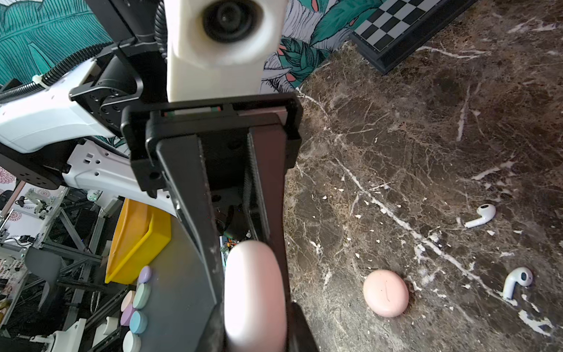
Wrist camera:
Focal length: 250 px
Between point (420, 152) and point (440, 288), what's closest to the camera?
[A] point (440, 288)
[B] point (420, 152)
[A] point (440, 288)

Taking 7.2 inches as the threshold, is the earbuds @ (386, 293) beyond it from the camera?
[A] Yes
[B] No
[A] Yes

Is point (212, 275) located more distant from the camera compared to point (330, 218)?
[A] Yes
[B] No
[B] No

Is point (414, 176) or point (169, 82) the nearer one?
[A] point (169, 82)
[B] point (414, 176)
[A] point (169, 82)

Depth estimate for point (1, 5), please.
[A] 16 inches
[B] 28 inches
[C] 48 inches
[A] 16 inches

